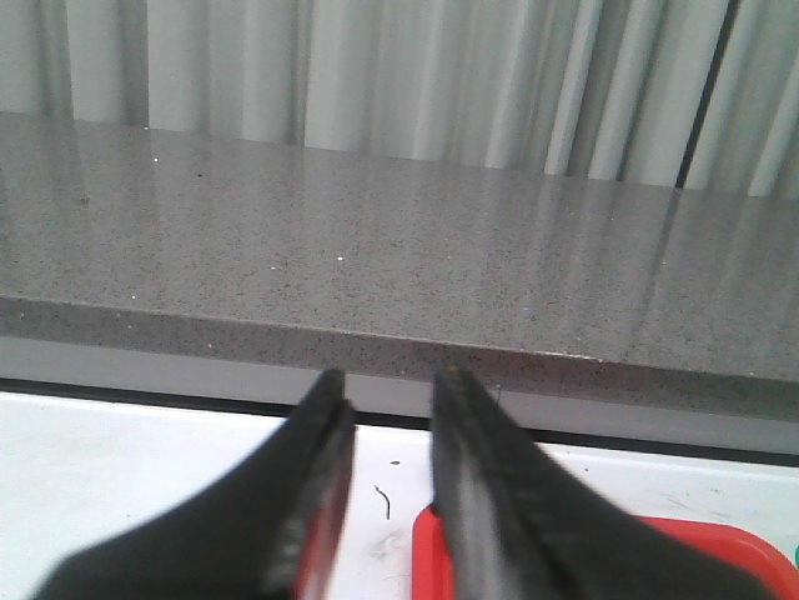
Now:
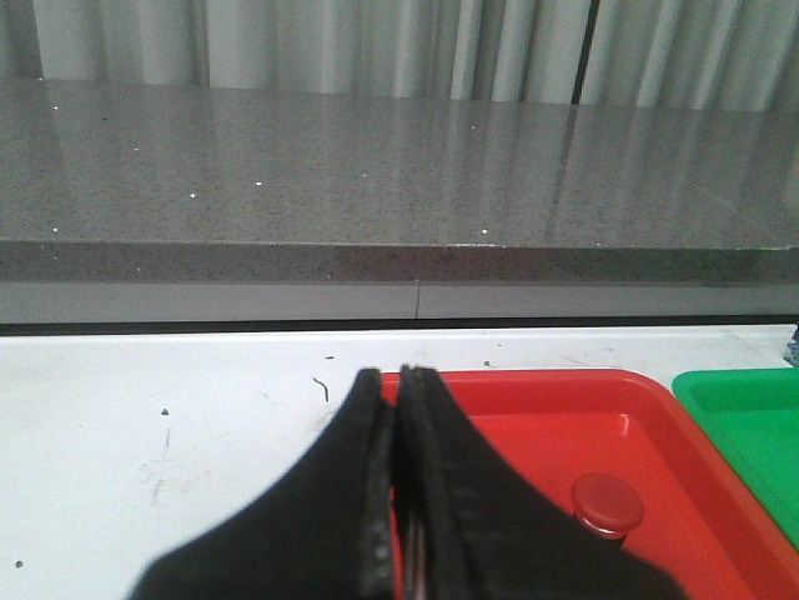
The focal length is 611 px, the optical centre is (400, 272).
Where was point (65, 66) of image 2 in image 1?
[170, 115]
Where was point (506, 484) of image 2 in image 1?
on the gripper
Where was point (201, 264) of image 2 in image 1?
[272, 346]
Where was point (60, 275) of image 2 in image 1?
[132, 344]
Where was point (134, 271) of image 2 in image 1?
[204, 347]
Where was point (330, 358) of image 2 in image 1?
[395, 463]
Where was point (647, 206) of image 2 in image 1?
[767, 322]
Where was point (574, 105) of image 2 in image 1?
[679, 189]
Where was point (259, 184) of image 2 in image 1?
[340, 259]
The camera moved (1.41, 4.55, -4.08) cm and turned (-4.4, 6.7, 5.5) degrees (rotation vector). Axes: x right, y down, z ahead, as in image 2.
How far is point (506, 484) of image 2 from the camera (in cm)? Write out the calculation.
In image 1: it moves with the camera, so can't triangulate
Depth ≈ 7.9 cm
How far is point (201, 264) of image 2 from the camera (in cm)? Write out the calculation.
In image 1: (272, 346)
Lens distortion: small
Without the rotation = (272, 346) rotated by (4.4, -6.7, -5.5) degrees = (202, 316)
Shift in y = 316 − 264 = 52 px
Pixels from centre = 316 − 272 = 44 px
Depth = (focal length × move down − pixels from centre × move ahead) / shift = (611 × 4.55 − 44 × (-4.08)) / 52 = (2780.05 − (-179.52)) / 52 = 2959.57 / 52 = 56.9 cm
